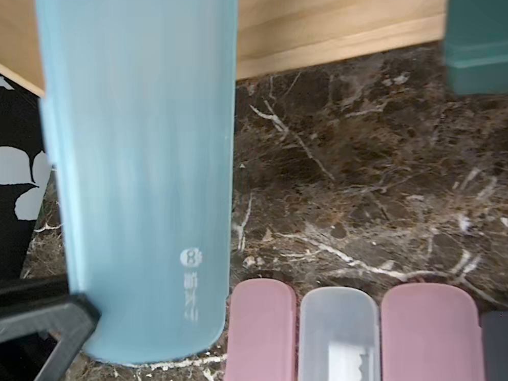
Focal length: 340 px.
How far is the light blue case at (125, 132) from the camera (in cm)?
13.7
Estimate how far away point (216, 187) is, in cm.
15.2
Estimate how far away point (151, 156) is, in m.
0.143
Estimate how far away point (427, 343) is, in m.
0.293
